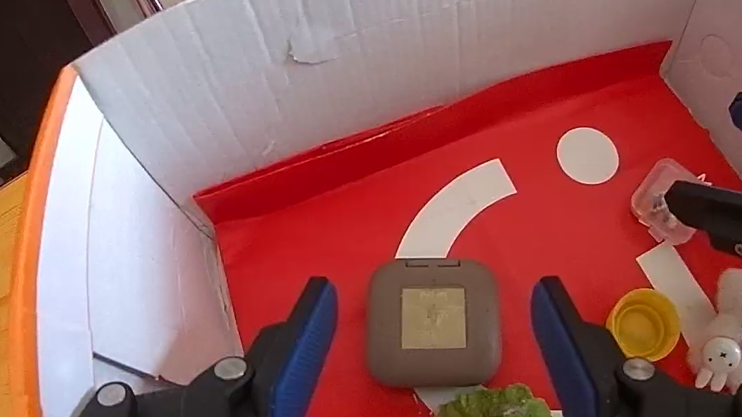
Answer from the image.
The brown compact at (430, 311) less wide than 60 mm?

Yes

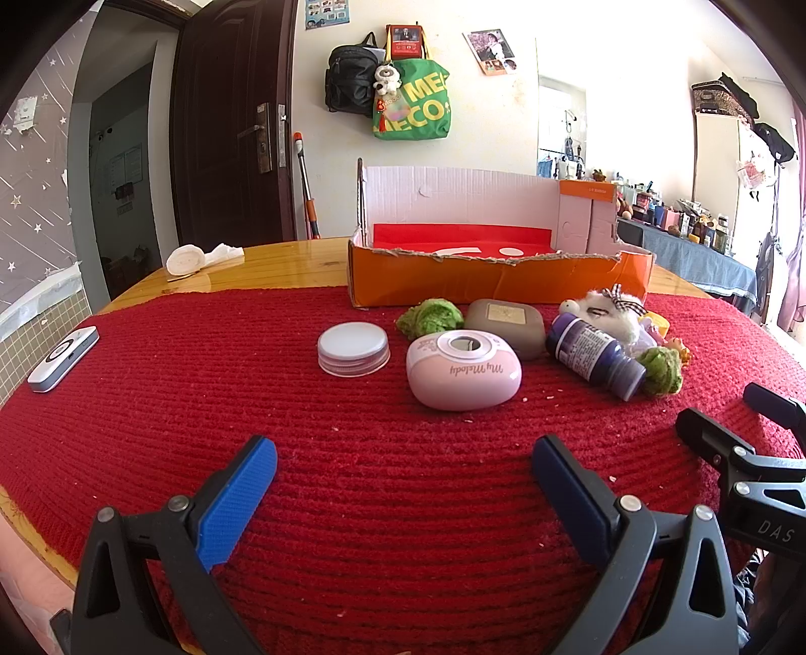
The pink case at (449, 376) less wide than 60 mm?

Yes

